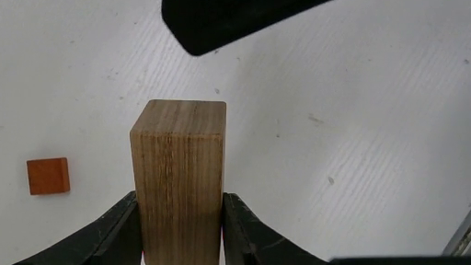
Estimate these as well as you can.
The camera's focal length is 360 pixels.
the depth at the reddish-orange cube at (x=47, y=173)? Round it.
30 cm or so.
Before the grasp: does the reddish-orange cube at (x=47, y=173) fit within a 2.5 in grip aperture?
yes
